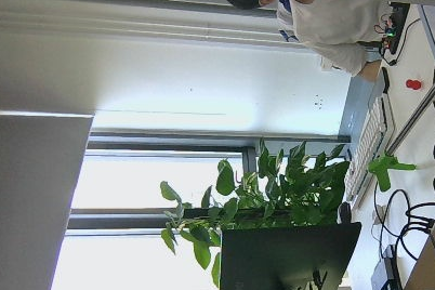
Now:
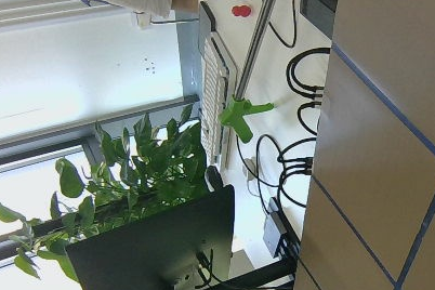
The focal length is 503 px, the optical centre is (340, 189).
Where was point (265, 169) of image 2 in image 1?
[392, 218]
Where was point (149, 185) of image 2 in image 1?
[286, 204]
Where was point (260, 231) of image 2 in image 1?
[370, 271]
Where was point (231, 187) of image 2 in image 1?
[359, 224]
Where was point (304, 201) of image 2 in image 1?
[417, 255]
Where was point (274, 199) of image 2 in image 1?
[391, 247]
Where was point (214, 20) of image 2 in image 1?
[388, 84]
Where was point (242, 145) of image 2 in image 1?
[379, 193]
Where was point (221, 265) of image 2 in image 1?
[329, 288]
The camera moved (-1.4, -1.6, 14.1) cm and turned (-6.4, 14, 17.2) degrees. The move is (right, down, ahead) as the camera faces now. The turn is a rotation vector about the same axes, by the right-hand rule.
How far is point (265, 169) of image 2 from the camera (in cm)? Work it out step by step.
In image 1: (392, 218)
Lens distortion: small
Without the rotation = (392, 218) rotated by (6.4, -14, -17.2) degrees = (268, 164)
Disparity in y = 164 - 169 = -5 px, too small to triangulate
Depth ≈ 119.8 cm
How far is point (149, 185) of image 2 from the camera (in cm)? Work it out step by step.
In image 1: (286, 204)
Lens distortion: small
Without the rotation = (286, 204) rotated by (6.4, -14, -17.2) degrees = (156, 183)
Disparity in x = 156 - 149 = 7 px, too small to triangulate
Depth ≈ 293.9 cm
